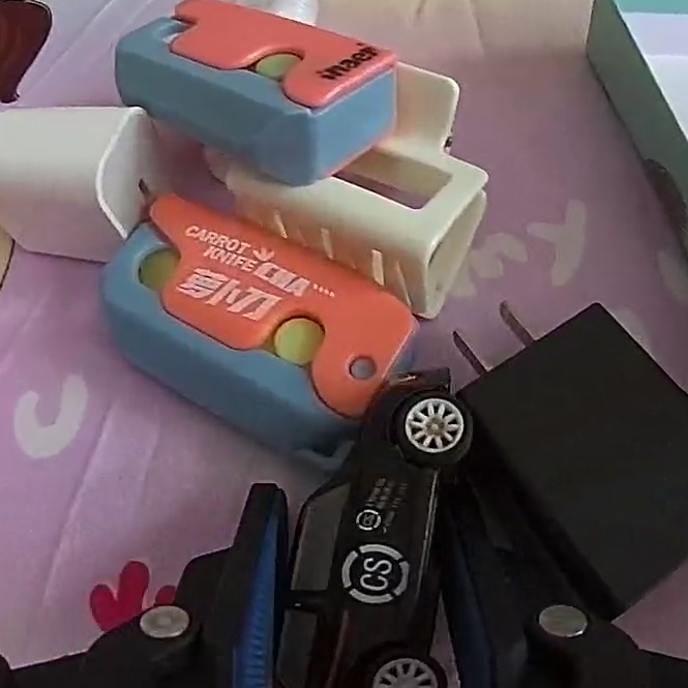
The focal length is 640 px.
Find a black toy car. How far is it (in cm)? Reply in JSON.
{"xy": [359, 672], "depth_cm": 8.8}
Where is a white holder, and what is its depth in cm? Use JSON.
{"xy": [60, 178], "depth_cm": 12.7}
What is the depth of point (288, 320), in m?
0.128
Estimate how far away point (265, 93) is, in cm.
12.0
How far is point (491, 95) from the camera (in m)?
0.175
